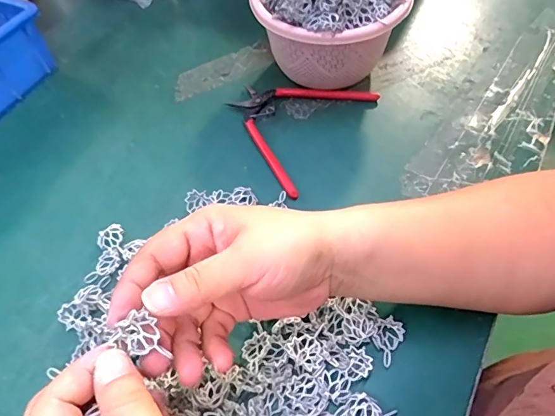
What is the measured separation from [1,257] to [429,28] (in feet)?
1.634

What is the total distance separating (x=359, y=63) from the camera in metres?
0.401

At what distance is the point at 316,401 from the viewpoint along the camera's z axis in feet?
0.896

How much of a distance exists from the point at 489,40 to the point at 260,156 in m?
0.301

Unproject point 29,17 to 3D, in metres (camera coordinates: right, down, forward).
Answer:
(-0.256, -0.197, 0.438)

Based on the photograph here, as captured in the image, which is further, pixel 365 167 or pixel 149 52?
pixel 149 52

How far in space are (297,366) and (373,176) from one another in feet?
0.607

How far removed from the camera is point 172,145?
0.414 metres

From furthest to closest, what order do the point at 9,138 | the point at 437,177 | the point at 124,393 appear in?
the point at 9,138 > the point at 437,177 > the point at 124,393

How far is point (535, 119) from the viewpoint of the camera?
0.410m

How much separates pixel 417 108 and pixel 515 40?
158 millimetres

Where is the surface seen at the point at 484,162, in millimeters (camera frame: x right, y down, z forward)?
(187, -42, 383)

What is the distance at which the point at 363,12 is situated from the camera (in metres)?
0.364

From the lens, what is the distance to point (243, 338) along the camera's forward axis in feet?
1.014

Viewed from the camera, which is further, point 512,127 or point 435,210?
point 512,127

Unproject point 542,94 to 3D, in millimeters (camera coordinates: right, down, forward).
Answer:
(268, -115, 429)

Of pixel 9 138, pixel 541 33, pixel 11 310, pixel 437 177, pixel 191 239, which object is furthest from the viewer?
pixel 541 33

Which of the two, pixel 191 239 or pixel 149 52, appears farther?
pixel 149 52

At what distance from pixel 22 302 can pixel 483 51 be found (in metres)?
0.511

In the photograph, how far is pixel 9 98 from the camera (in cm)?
45.0

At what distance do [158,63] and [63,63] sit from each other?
4.48 inches

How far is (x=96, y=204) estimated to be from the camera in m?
0.381

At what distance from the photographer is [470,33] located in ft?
1.570
